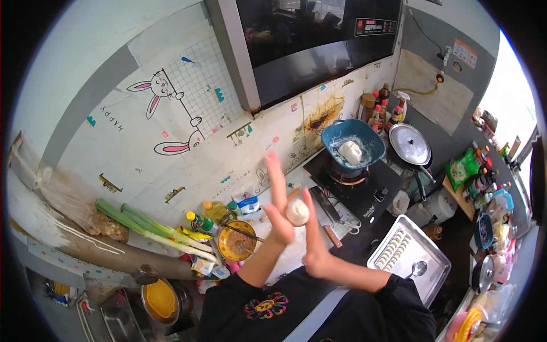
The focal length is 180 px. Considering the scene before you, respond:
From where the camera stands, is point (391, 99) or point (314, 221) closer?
point (314, 221)

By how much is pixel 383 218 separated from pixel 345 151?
3.460 feet

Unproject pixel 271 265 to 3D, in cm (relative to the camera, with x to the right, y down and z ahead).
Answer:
(-0.9, 16.0, 30.6)

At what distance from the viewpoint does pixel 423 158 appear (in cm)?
71.8

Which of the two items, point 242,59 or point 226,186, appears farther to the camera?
point 226,186

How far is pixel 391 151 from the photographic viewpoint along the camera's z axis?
0.83 meters

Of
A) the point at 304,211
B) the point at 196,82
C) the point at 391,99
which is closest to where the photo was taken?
the point at 304,211

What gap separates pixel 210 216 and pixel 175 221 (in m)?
0.16

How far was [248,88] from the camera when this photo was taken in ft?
1.27

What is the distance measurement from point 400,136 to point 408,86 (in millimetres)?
504

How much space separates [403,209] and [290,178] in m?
1.07

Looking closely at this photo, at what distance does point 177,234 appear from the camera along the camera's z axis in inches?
22.90

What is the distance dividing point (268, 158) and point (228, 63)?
0.914 feet

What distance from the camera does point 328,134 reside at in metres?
0.77

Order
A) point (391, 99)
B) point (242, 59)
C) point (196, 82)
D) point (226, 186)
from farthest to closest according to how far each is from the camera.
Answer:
point (391, 99), point (226, 186), point (196, 82), point (242, 59)

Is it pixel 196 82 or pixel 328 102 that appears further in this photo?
pixel 328 102

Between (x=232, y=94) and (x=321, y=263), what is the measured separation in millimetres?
470

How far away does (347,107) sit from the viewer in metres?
0.86

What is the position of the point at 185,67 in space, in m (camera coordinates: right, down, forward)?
(-0.210, -0.263, 0.305)

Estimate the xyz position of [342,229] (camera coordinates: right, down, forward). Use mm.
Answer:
(303, 225, 743)

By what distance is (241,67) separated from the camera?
0.33 meters

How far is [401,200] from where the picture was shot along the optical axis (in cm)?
122.2

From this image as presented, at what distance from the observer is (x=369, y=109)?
0.92m
